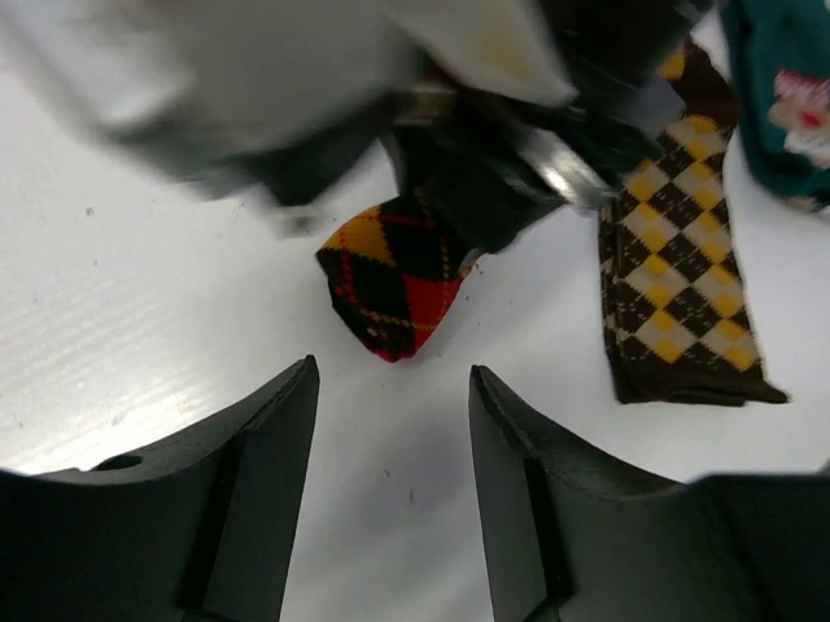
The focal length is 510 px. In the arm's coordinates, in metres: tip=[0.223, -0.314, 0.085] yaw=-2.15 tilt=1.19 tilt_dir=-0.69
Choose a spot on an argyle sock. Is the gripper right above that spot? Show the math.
Argyle sock: pixel (678, 329)
Spot straight below the gripper: (358, 402)
Offset right in the image ≈ 0.155 m
Offset up in the image ≈ 0.041 m
Image right, in the arm's axes = (cos(yaw), sin(yaw)) = (cos(-2.15), sin(-2.15)) = (-0.547, -0.837)
Image up, in the arm's axes = (-sin(yaw), cos(yaw)) = (0.837, -0.547)
Move = offset right × image right + offset up × image up = 0.155 × (-0.547, -0.837) + 0.041 × (0.837, -0.547) = (-0.050, -0.152) m
Goal = tip + move = (0.223, -0.314) + (-0.050, -0.152) = (0.173, -0.466) m
Length of the move = √((-0.050)² + (-0.152)²) = 0.160 m
Lined up (within 0.02 m)? 0.160 ≥ 0.02, so no
